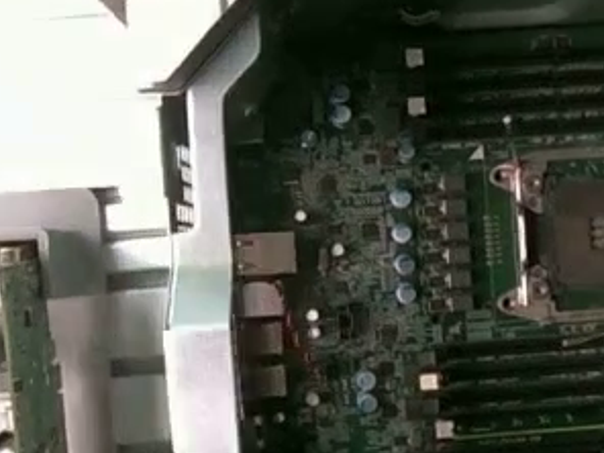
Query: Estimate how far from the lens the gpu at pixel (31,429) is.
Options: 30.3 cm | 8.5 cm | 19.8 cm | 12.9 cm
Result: 30.3 cm
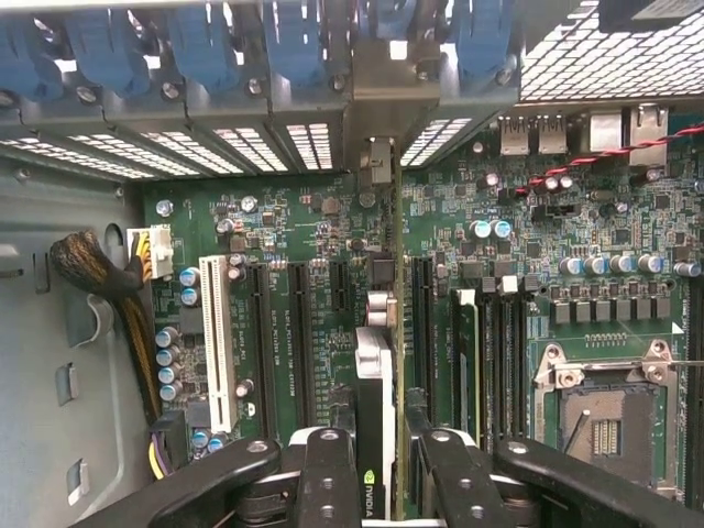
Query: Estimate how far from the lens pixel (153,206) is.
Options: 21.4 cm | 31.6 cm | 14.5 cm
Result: 21.4 cm
